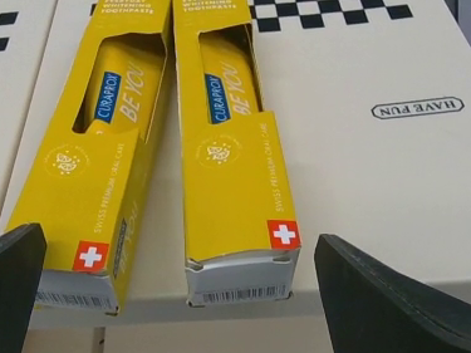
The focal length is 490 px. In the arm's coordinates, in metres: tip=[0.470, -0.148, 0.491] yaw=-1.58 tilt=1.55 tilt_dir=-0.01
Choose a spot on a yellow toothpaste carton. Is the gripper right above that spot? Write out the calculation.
Yellow toothpaste carton: at (240, 222)
Going straight down, the gripper lands at: (184, 297)
Gap right in the image ~ 0.019 m
Gap up in the image ~ 0.008 m
Image right, in the arm's axes = (cos(yaw), sin(yaw)) = (cos(-1.58), sin(-1.58)) = (-0.009, -1.000)
Image up, in the arm's axes = (-sin(yaw), cos(yaw)) = (1.000, -0.009)
Move = gap right * image right + gap up * image up = 0.019 * (-0.009, -1.000) + 0.008 * (1.000, -0.009) = (0.008, -0.019) m
Target = tip + move = (0.470, -0.148) + (0.008, -0.019) = (0.478, -0.167) m
Length of the move = sqrt(0.008**2 + (-0.019)**2) = 0.021 m
Lined up (within 0.02 m)? 0.021 >= 0.02, so no
